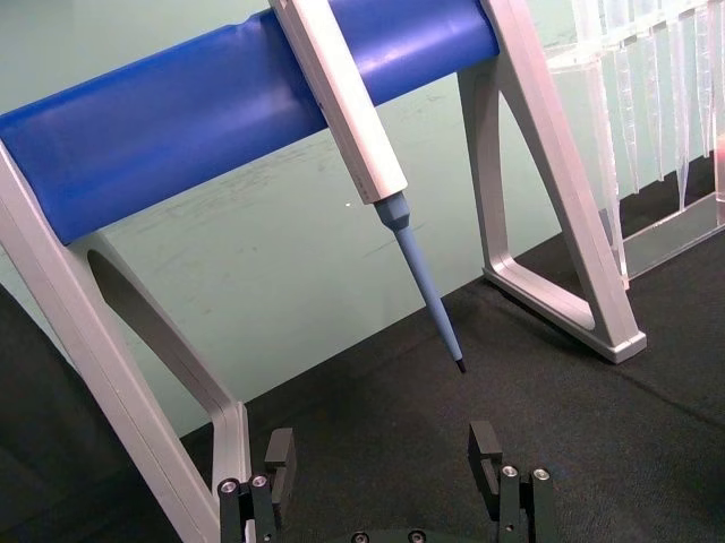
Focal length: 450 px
camera range to the point at (112, 59) (centimetres): 54
3D dist the point at (176, 238) to the point at (112, 59) (centimetres): 24
viewer distance to the point at (505, 246) (centimetres): 42
the point at (51, 152)/the point at (249, 470) closer to camera: point at (51, 152)
depth margin the point at (176, 238) over the point at (264, 27) (centimetres): 40
line length the point at (249, 470) to the point at (505, 246) (centimetres): 30
camera depth of the point at (342, 207) (centimetres): 71
